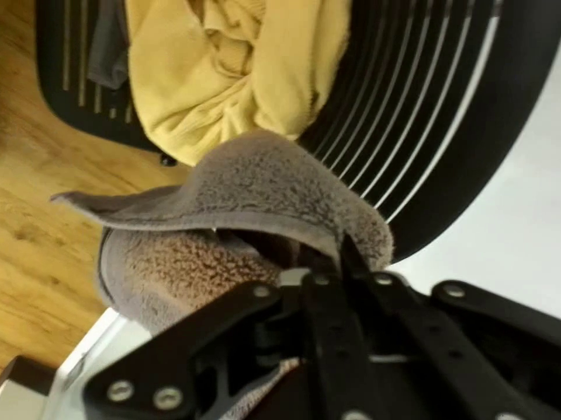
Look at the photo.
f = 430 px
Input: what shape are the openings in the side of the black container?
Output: they're long, narrow, curved slots.
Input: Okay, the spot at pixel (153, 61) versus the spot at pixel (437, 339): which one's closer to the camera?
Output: The spot at pixel (437, 339)
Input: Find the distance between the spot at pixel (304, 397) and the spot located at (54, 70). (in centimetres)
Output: 74.3 centimeters
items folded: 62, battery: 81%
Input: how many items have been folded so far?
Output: 62 items have been folded so far.
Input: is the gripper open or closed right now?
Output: closed, pinching some fabric
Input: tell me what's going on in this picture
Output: a black gripper is holding a fuzzy grey-brown cloth over a white surface. behind it there's a black basket-like container with slots, with a bunched-up yellow cloth and a bit of dark grey fabric in it. a wooden floor shows on the left.
